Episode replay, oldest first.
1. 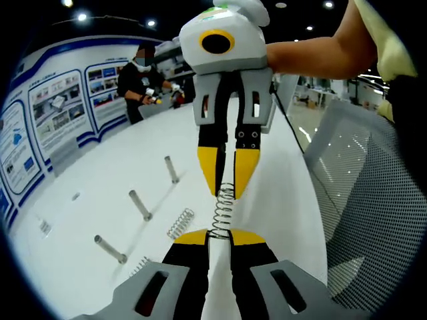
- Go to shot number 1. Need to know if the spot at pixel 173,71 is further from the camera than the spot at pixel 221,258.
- Yes
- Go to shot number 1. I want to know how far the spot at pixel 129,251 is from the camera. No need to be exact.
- 15 cm
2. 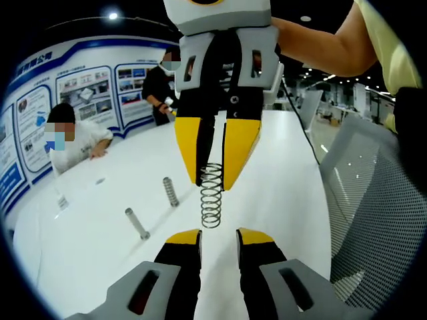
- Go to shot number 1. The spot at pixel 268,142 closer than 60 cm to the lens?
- Yes
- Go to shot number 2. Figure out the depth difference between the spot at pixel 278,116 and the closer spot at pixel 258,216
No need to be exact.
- 85 cm
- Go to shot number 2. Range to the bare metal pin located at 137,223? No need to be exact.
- 16 cm
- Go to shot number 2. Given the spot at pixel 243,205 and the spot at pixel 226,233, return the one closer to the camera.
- The spot at pixel 226,233
